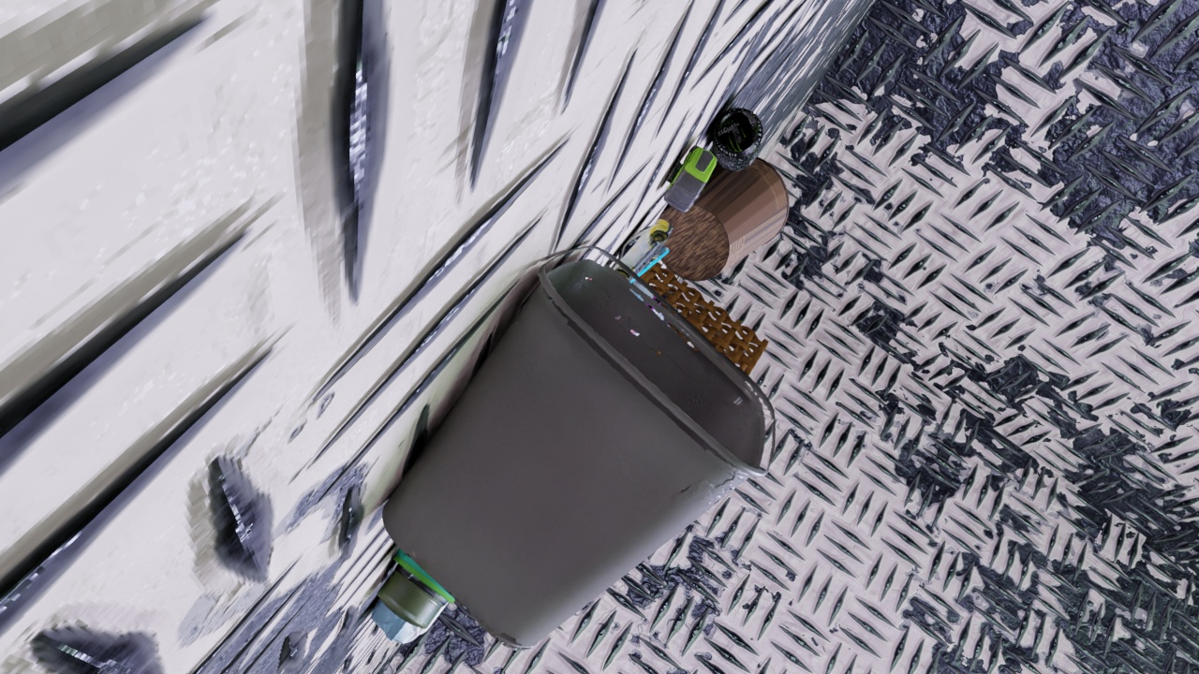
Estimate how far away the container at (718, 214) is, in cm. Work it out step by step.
Endpoints: (664, 262), (783, 181)
Physical size ≈ 18.4 cm
Size in pixels = √((783 − 664)² + (262 − 181)²) = 144 px
Focal length ≈ 860 px
Depth = focal length × physical size / size in pixels = 860 × 18.4 / 144 = 109.9 cm
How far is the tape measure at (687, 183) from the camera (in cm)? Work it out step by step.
Endpoints: (707, 150), (674, 208)
Physical size ≈ 6.6 cm
Size in pixels = √((707 − 674)² + (208 − 150)²) = 67 px
Depth = focal length × physical size / size in pixels = 860 × 6.6 / 67 = 84.7 cm
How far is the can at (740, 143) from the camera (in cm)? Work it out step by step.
Endpoints: (736, 107), (736, 170)
Physical size ≈ 7.0 cm
Size in pixels = 170 − 107 = 63 px
Depth = focal length × physical size / size in pixels = 860 × 7.0 / 63 = 95.6 cm
